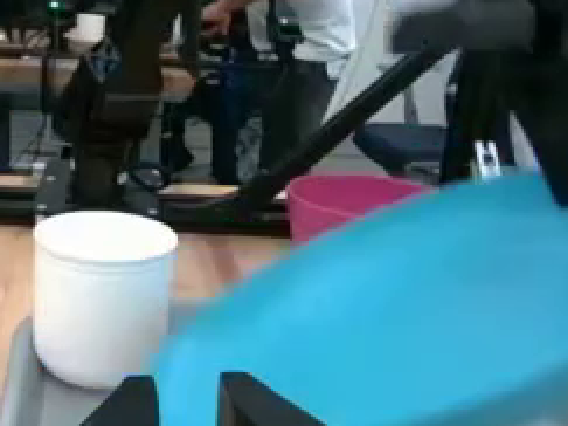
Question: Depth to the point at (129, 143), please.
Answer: 72.6 centimetres

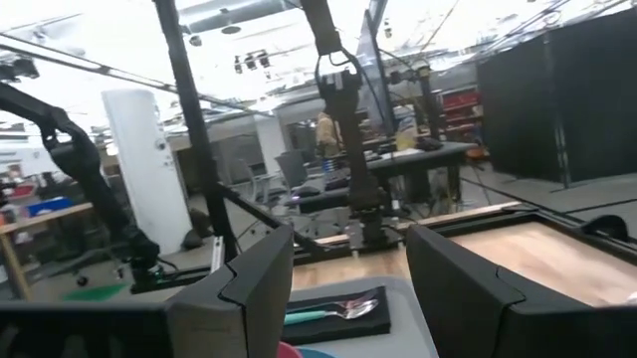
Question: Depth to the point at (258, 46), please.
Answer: 425.0 centimetres

